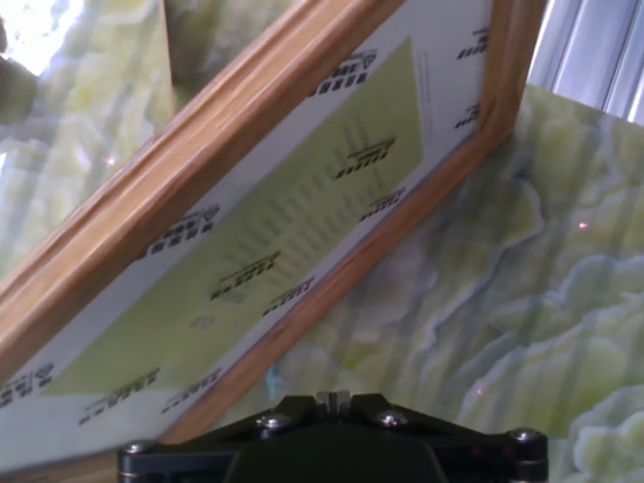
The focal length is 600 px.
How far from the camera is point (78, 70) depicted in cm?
42.6

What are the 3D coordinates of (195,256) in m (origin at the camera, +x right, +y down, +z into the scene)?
(-0.048, 0.006, 0.234)

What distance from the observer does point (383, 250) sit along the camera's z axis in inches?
15.97

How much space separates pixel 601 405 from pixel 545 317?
0.239ft

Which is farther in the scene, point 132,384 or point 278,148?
point 132,384

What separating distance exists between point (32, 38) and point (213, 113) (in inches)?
12.61

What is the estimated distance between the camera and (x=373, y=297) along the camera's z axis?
42.3 cm

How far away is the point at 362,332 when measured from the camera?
42.2 centimetres

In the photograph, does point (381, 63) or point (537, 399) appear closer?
point (381, 63)

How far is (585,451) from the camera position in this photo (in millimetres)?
420

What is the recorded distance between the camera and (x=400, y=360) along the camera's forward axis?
16.62 inches

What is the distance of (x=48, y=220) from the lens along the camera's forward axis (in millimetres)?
424

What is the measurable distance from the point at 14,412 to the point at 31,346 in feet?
0.18

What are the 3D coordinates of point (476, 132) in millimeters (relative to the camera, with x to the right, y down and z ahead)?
(100, -71, 387)

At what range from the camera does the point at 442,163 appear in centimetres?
39.4

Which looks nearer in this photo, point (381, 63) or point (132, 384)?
point (381, 63)

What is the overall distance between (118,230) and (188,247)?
52 mm

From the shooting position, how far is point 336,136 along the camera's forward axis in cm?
24.8

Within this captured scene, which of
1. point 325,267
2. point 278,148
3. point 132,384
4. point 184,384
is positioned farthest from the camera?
point 325,267

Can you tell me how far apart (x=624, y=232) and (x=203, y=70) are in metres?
0.32

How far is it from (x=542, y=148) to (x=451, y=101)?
0.14m

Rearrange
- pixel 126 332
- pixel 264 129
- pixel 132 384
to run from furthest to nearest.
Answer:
pixel 132 384
pixel 126 332
pixel 264 129

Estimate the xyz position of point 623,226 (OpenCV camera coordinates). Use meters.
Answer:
(0.213, -0.011, 0.423)
